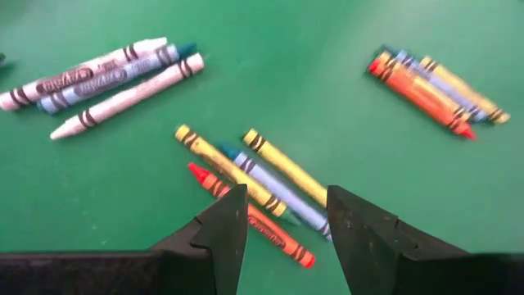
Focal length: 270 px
Q: If the robot exchanged the positions of the yellow crayon seen at (499, 117) and the blue crayon seen at (168, 54), would the yellow crayon seen at (499, 117) appear on the right or left of the blue crayon seen at (168, 54)?
A: Left.
Q: With pixel x growing to the right, is the blue crayon seen at (168, 54)'s x-coordinate smaller or larger than the gripper's in the camera image?
A: Smaller.
Q: Trimming the image upward from its lower edge, which of the blue crayon seen at (168, 54) or the yellow crayon seen at (499, 117) is the last to be trimmed off?
A: The blue crayon.
